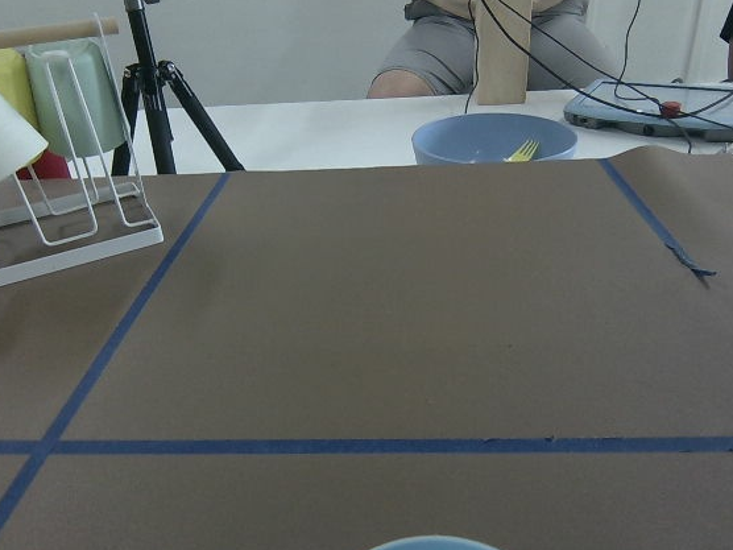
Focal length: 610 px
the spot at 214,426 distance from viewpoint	0.337 metres
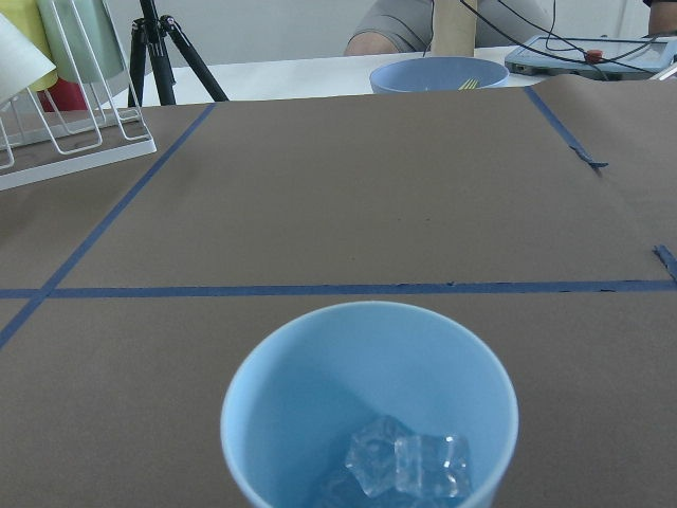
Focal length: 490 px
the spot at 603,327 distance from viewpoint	0.265 metres
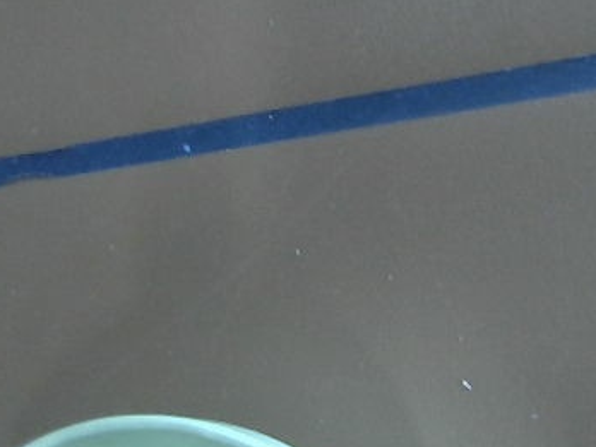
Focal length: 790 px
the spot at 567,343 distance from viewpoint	0.211 metres
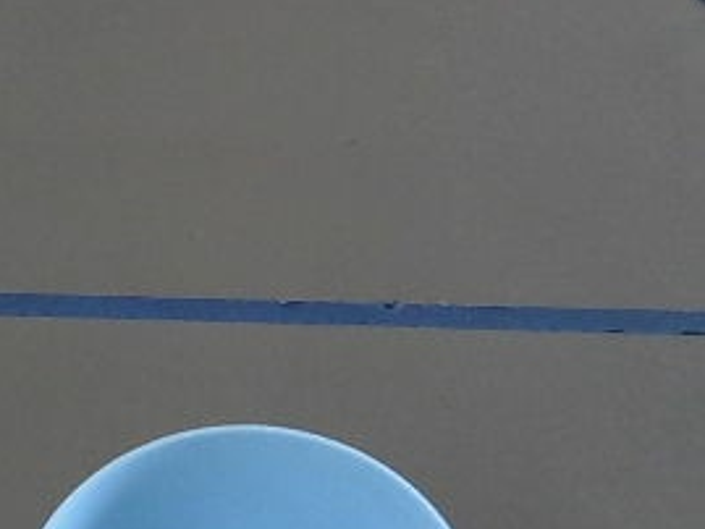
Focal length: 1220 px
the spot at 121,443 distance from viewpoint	0.323 metres
